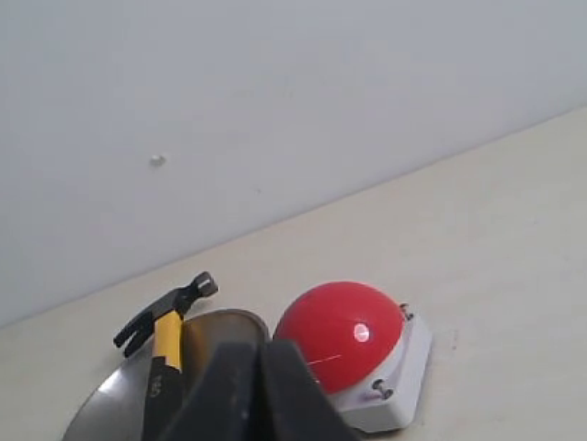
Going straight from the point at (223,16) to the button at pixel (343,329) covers 34.0cm.
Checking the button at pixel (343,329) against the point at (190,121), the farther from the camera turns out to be the point at (190,121).
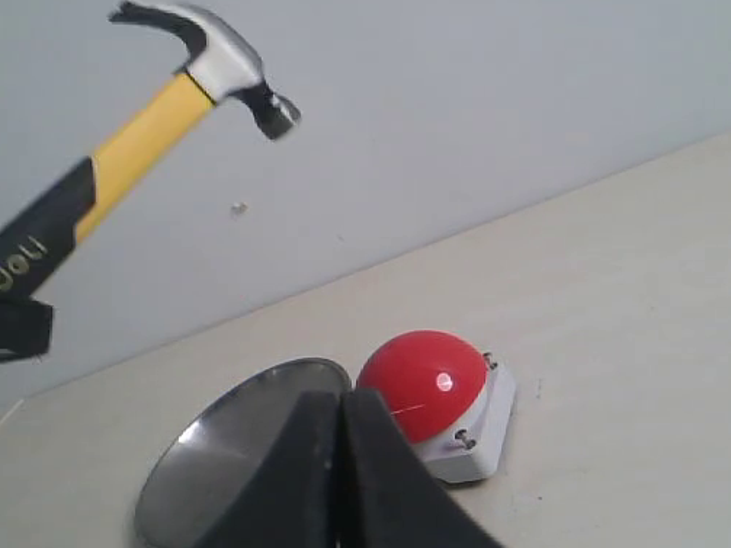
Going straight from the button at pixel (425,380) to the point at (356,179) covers 31.8cm.
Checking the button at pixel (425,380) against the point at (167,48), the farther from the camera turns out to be the point at (167,48).
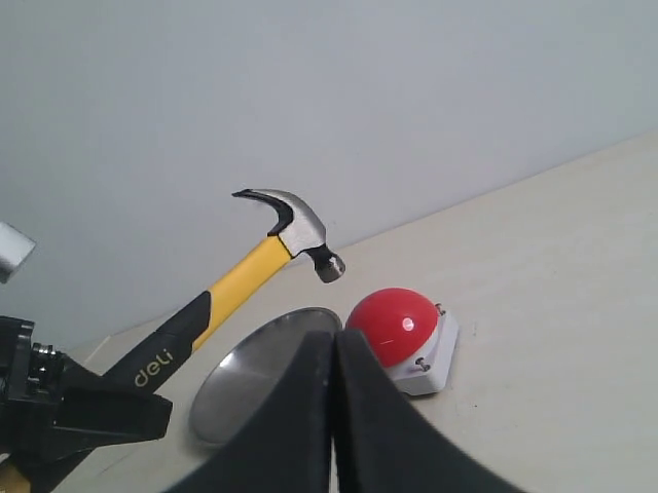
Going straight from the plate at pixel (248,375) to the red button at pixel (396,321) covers 25.9cm.
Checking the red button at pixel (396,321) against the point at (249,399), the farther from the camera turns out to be the point at (249,399).
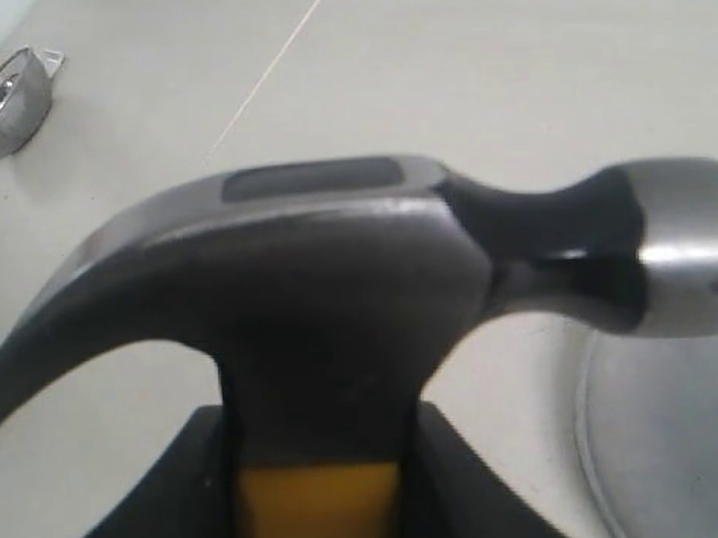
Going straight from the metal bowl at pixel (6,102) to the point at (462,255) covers 130.4cm.
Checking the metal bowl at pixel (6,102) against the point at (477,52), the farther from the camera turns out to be the metal bowl at pixel (6,102).
